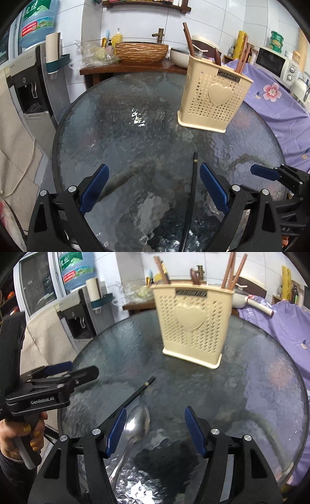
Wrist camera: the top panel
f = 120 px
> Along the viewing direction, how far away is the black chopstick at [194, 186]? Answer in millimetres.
It's about 173 mm away.
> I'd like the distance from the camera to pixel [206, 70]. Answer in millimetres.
About 179 mm.
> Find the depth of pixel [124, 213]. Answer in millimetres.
132 mm or so.
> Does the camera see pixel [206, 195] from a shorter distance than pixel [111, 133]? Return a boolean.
True
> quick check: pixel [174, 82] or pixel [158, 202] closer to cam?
Pixel [158, 202], it seems.
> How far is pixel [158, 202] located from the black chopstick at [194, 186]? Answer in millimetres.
Close to 65 mm.
